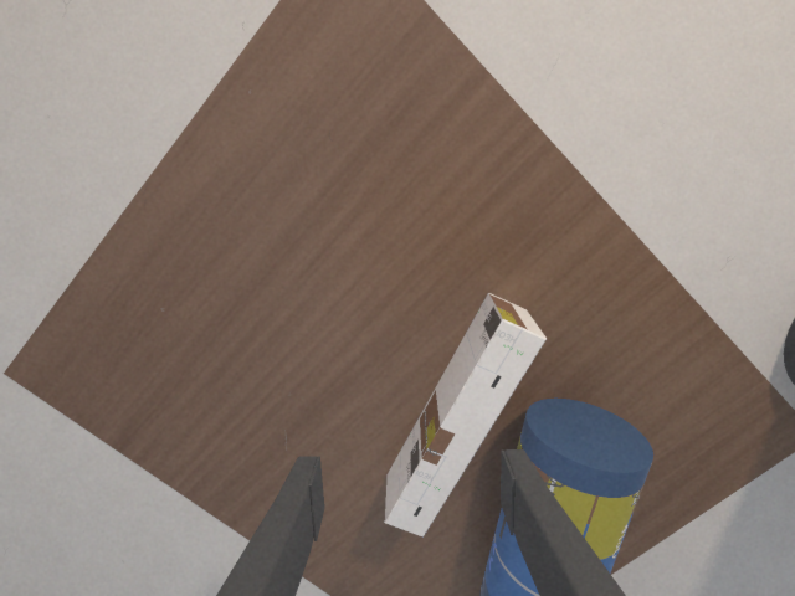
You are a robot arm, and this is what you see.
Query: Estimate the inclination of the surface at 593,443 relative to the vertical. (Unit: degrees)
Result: 0
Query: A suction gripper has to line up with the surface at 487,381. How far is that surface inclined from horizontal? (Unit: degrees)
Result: 0
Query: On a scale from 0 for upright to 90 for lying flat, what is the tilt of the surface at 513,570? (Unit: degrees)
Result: 35
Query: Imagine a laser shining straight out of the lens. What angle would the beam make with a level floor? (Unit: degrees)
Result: 71
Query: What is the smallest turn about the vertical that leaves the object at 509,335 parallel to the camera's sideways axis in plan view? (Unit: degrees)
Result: 65
